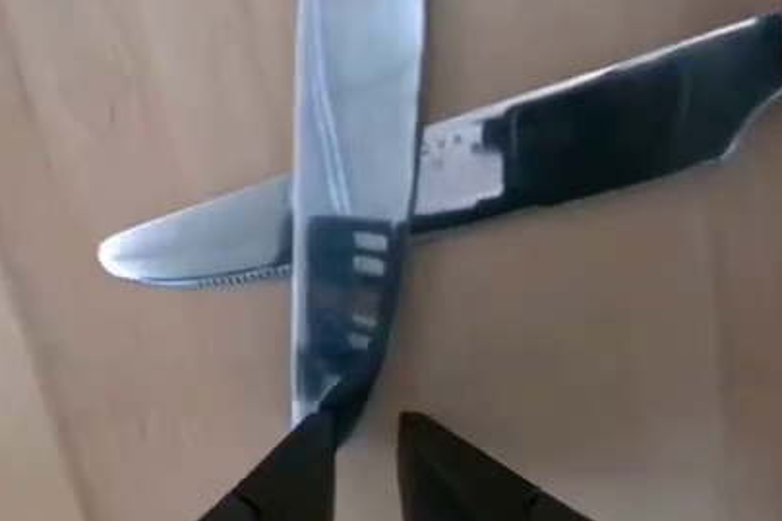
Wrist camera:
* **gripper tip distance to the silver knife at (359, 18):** 6.8 centimetres.
